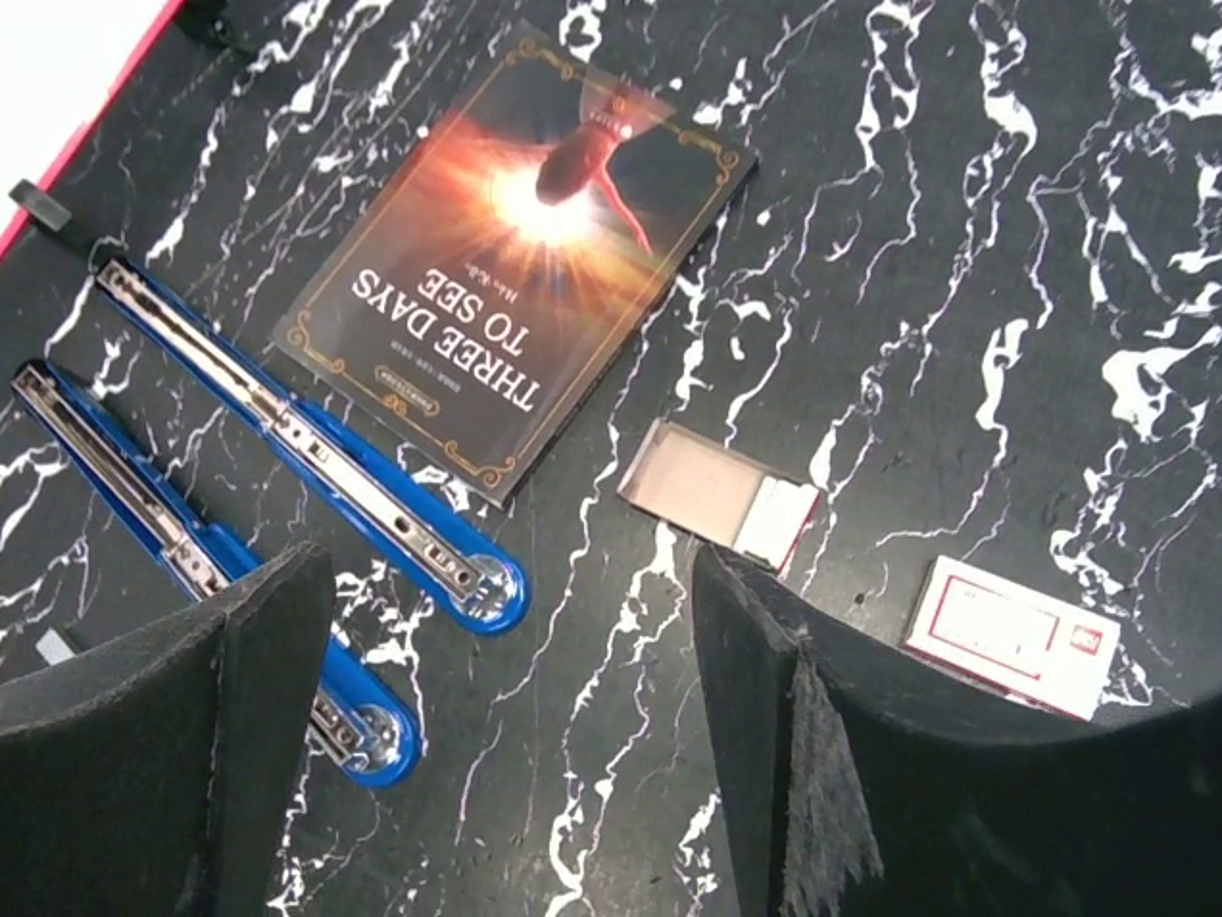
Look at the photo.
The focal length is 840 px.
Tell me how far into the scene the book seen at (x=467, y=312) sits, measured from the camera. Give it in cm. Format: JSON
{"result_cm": 40.2}
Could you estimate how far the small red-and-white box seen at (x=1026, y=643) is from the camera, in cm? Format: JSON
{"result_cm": 31.6}
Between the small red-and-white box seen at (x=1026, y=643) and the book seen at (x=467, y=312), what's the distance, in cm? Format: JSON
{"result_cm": 27.7}
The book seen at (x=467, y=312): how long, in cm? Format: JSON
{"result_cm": 20.9}
